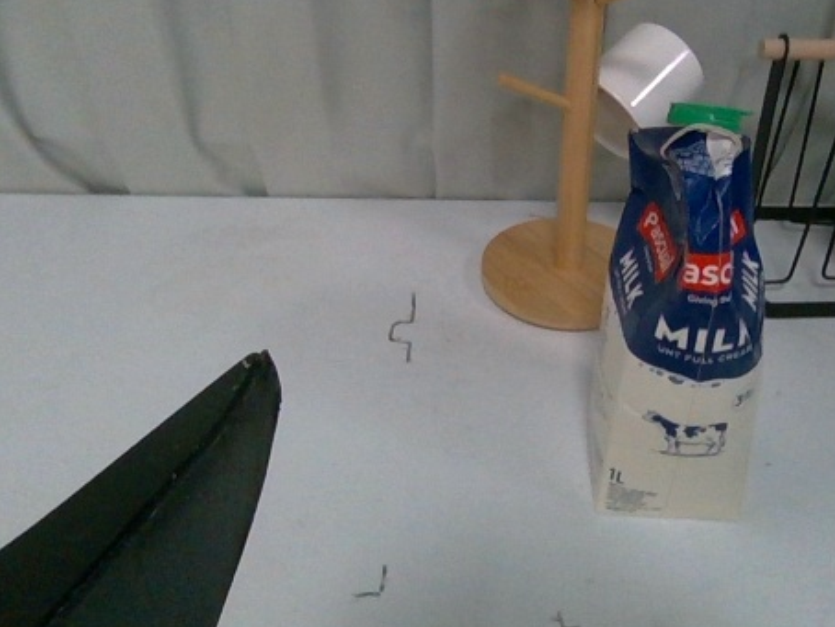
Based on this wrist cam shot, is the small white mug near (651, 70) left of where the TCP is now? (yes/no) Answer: no
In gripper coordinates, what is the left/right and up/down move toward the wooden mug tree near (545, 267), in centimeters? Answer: 2.6 cm right and 23.4 cm down
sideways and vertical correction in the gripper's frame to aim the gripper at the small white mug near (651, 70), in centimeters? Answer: 9.1 cm right and 9.3 cm down
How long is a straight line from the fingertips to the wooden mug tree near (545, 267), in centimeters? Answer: 43.0 cm
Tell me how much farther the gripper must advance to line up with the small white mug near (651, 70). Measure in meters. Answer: 0.379 m
